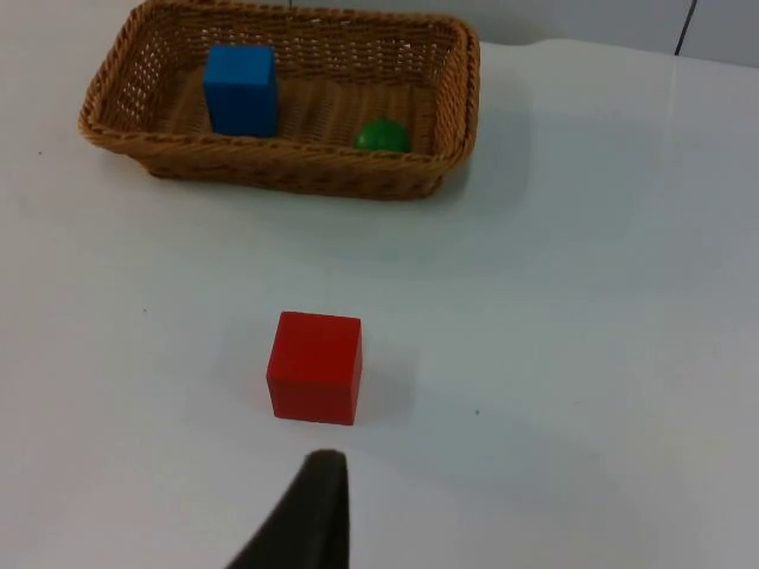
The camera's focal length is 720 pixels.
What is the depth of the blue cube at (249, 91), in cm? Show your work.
Real size ≈ 5.5 cm
Opposite edges: (204, 91), (276, 91)
Apparent size = 276 - 204 = 72 px
Distance = focal length * real size / apparent size = 720 * 5.5 / 72 = 55.0 cm
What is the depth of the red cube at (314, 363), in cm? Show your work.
Real size ≈ 6.3 cm
Opposite edges: (309, 419), (320, 316)
Apparent size = sqrt((320 - 309)^2 + (419 - 316)^2) = 104 px
Distance = focal length * real size / apparent size = 720 * 6.3 / 104 = 43.6 cm
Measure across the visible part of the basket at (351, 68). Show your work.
Real size ≈ 29.7 cm
Opposite edges: (90, 85), (477, 112)
Apparent size = sqrt((477 - 90)^2 + (112 - 85)^2) = 388 px
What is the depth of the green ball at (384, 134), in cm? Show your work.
Real size ≈ 3.8 cm
Opposite edges: (359, 133), (409, 136)
Apparent size = sqrt((409 - 359)^2 + (136 - 133)^2) = 50 px
Distance = focal length * real size / apparent size = 720 * 3.8 / 50 = 54.7 cm
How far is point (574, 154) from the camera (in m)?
0.607
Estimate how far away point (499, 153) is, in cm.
60.8
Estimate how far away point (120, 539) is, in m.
0.399
